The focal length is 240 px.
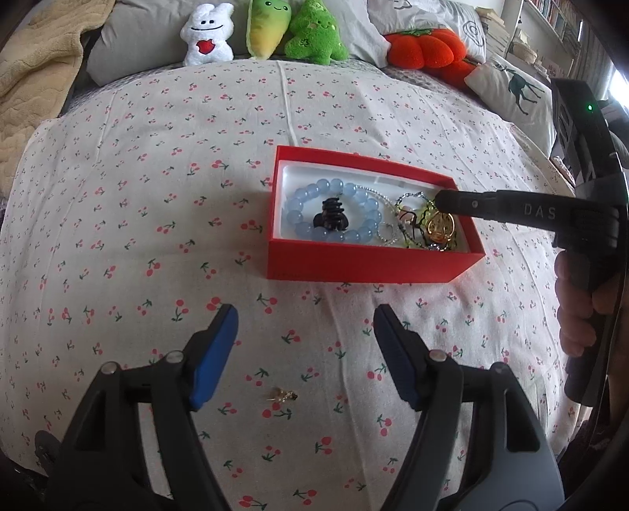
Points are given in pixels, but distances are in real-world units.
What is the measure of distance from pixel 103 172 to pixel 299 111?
28.2 centimetres

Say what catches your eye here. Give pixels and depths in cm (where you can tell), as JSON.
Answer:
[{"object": "small gold earring", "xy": [282, 394], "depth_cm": 13.7}, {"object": "red box", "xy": [365, 263], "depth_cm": 16.4}, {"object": "black hair clip", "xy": [331, 218], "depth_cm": 16.0}, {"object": "gold pendant", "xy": [440, 230], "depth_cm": 19.0}, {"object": "bed", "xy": [157, 165], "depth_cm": 22.4}, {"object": "blue bead bracelet", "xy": [310, 232]}]

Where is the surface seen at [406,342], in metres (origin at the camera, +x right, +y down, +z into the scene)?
(0.039, 0.036, 0.082)

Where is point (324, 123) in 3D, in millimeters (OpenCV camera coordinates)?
(28, -172, 303)

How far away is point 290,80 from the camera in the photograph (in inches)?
12.61

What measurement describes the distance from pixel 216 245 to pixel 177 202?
0.07m

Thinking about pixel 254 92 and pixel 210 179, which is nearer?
pixel 210 179

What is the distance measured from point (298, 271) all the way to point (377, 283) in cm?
6.9

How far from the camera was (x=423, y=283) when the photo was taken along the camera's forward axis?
0.658ft

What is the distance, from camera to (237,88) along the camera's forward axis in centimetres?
29.7

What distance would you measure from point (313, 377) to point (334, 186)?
144mm

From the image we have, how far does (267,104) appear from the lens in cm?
30.0

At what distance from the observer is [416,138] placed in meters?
0.33

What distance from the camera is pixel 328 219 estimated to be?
0.527 feet

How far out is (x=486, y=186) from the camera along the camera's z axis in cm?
30.2

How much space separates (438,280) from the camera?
0.20 m

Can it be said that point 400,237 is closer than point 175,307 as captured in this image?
No

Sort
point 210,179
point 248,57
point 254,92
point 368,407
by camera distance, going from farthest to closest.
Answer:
point 248,57, point 254,92, point 210,179, point 368,407
